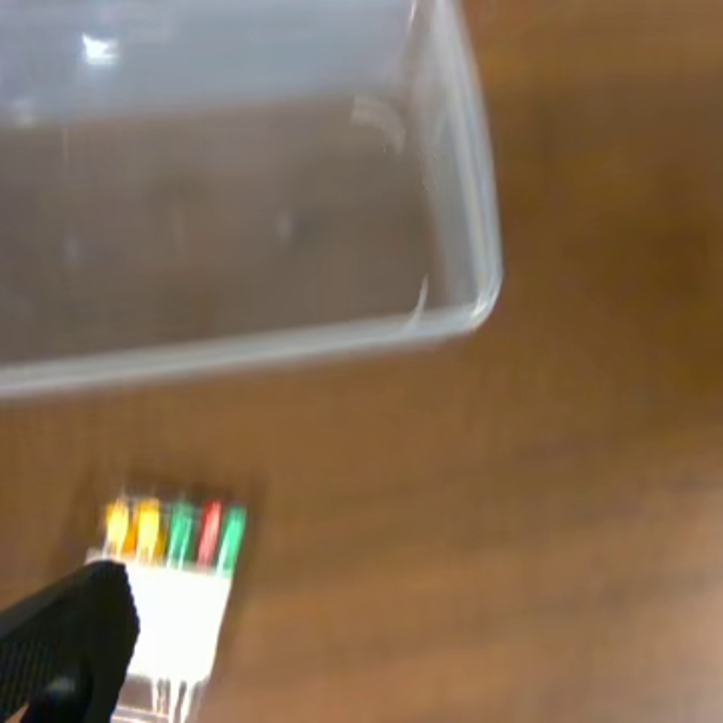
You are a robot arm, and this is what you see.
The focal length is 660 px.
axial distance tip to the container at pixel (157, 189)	31 cm.
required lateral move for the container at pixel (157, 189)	Left.
